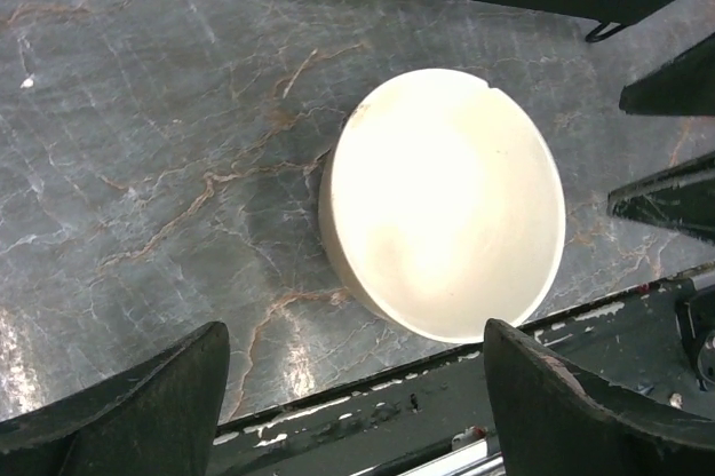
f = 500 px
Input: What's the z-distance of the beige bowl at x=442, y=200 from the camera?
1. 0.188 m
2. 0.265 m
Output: 2.
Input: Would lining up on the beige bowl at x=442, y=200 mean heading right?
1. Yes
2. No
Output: 1.
